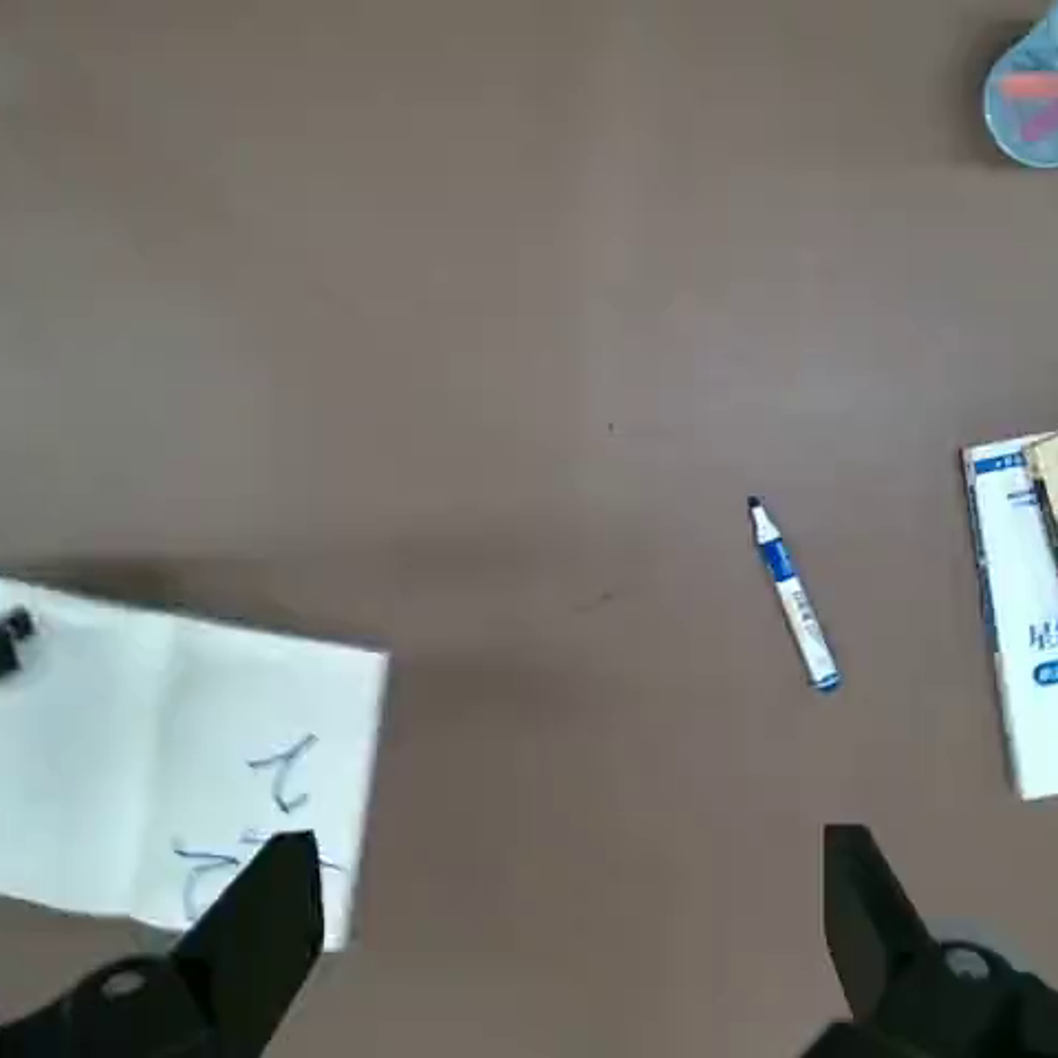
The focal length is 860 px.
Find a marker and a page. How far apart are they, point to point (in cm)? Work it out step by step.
Marker: at (796, 607), depth ≈ 55.9 cm
Page: at (42, 759), depth ≈ 57.0 cm
Gap in the image plane ≈ 51.5 cm
Depth gap = 57.0 - 55.9 = 1.1 cm
Distance = √(gap in the image plane² + depth gap²) = √(51.5² + 1.1²) = 51.5 cm
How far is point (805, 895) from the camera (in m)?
0.584
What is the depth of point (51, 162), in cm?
55.2
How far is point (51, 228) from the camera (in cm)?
55.5
